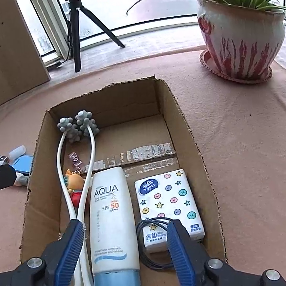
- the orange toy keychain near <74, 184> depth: 8.6 inches
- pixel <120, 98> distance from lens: 10.9 inches
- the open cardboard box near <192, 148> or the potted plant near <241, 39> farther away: the potted plant
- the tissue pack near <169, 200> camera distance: 7.1 inches
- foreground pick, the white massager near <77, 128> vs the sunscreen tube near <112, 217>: the sunscreen tube
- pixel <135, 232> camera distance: 6.8 inches
